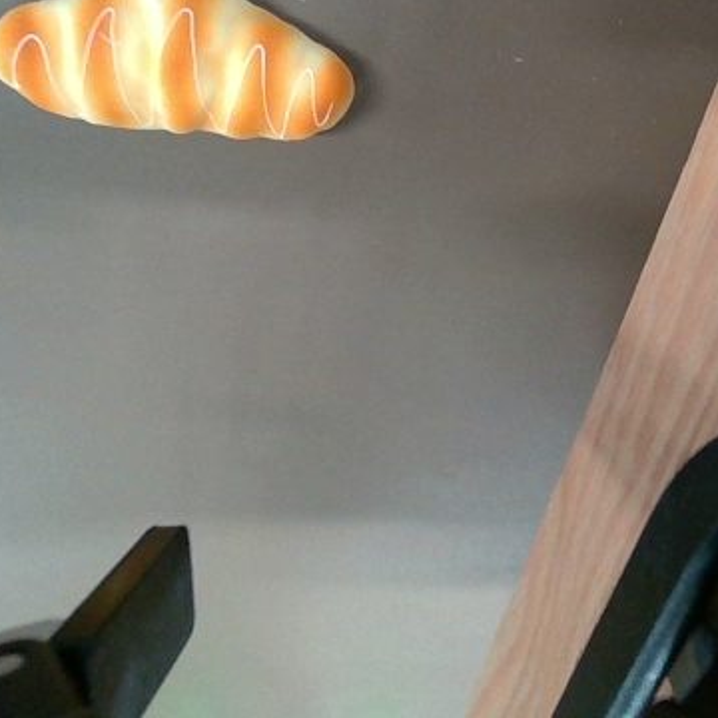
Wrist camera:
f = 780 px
Which way should I jog the tool to line it up with the small orange striped bread roll, left or right?
=> left
fingertips to the small orange striped bread roll, forward component along the gripper's pointing direction only?
=> 5.7 inches
